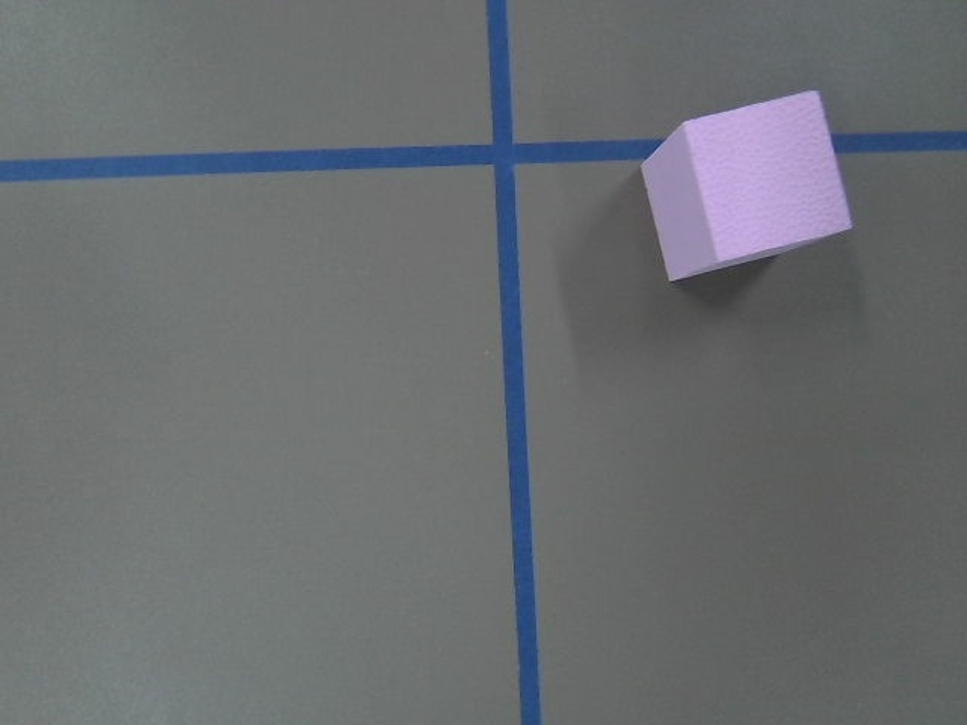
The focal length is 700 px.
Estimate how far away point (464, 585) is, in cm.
34.6
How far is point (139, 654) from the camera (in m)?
0.336
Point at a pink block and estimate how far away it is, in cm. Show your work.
Location: (744, 185)
Edges: (651, 207), (835, 161)
Apparent size = √((835 − 651)² + (207 − 161)²) = 190 px
Real size ≈ 8.1 cm
Distance = focal length × real size / apparent size = 700 × 8.1 / 190 = 29.8 cm
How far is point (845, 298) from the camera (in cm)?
35.7
